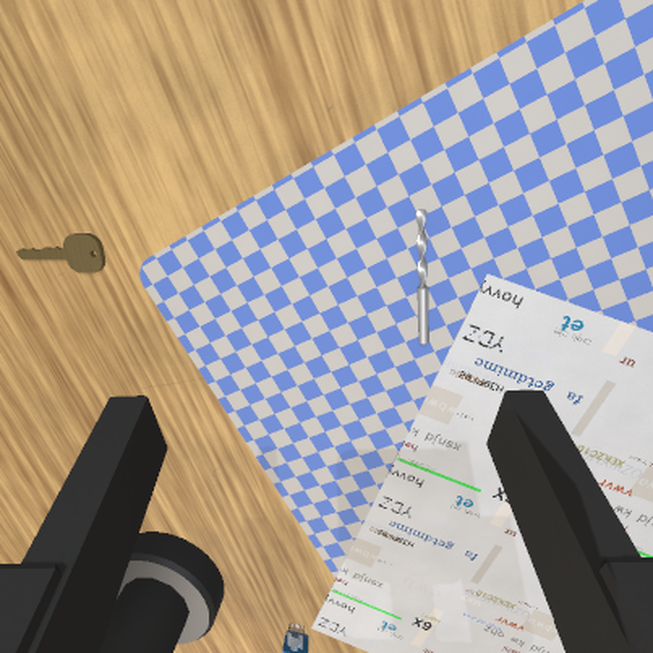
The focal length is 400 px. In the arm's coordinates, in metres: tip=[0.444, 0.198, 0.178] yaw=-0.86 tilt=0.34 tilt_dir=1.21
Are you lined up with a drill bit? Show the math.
Drill bit: pixel (422, 276)
Going straight down, the gripper lands at: (363, 269)
Error right in the picture ≈ 0.030 m
Error up in the picture ≈ -0.002 m
Picture right, in the arm's axes = (cos(yaw), sin(yaw)) = (cos(-0.86), sin(-0.86)) = (0.652, -0.758)
Picture up, in the arm's axes = (-sin(yaw), cos(yaw)) = (0.758, 0.652)
Move = error right × picture right + error up × picture up = 0.030 × (0.652, -0.758) + (-0.002) × (0.758, 0.652) = (0.018, -0.024) m
Goal = tip + move = (0.444, 0.198) + (0.018, -0.024) = (0.462, 0.174) m
Distance to move = √(0.018² + (-0.024)²) = 0.030 m
Lined up (within 0.02 m)? 0.030 ≥ 0.02, so no
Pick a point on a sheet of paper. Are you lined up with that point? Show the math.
Sheet of paper: pixel (640, 435)
Going straight down, the gripper lands at: (363, 269)
Error right in the picture ≈ 0.148 m
Error up in the picture ≈ -0.088 m
Picture right, in the arm's axes = (cos(yaw), sin(yaw)) = (cos(-0.86), sin(-0.86)) = (0.652, -0.758)
Picture up, in the arm's axes = (-sin(yaw), cos(yaw)) = (0.758, 0.652)
Move = error right × picture right + error up × picture up = 0.148 × (0.652, -0.758) + (-0.088) × (0.758, 0.652) = (0.030, -0.170) m
Goal = tip + move = (0.444, 0.198) + (0.030, -0.170) = (0.474, 0.028) m
Distance to move = √(0.030² + (-0.170)²) = 0.173 m
Lined up (within 0.02 m)? 0.173 ≥ 0.02, so no
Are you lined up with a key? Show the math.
Key: pixel (72, 253)
Going straight down, the gripper lands at: (363, 269)
Error right in the picture ≈ -0.170 m
Error up in the picture ≈ 0.006 m
Picture right, in the arm's axes = (cos(yaw), sin(yaw)) = (cos(-0.86), sin(-0.86)) = (0.652, -0.758)
Picture up, in the arm's axes = (-sin(yaw), cos(yaw)) = (0.758, 0.652)
Move = error right × picture right + error up × picture up = -0.170 × (0.652, -0.758) + 0.006 × (0.758, 0.652) = (-0.106, 0.133) m
Goal = tip + move = (0.444, 0.198) + (-0.106, 0.133) = (0.338, 0.331) m
Distance to move = √((-0.106)² + 0.133²) = 0.170 m
Lined up (within 0.02 m)? 0.170 ≥ 0.02, so no
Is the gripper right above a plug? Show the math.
Plug: pixel (295, 648)
Going straight down, the gripper lands at: (363, 269)
Error right in the picture ≈ -0.045 m
Error up in the picture ≈ -0.286 m
Picture right, in the arm's axes = (cos(yaw), sin(yaw)) = (cos(-0.86), sin(-0.86)) = (0.652, -0.758)
Picture up, in the arm's axes = (-sin(yaw), cos(yaw)) = (0.758, 0.652)
Move = error right × picture right + error up × picture up = -0.045 × (0.652, -0.758) + (-0.286) × (0.758, 0.652) = (-0.246, -0.152) m
Goal = tip + move = (0.444, 0.198) + (-0.246, -0.152) = (0.198, 0.046) m
Distance to move = √((-0.246)² + (-0.152)²) = 0.289 m
Lined up (within 0.02 m)? 0.289 ≥ 0.02, so no
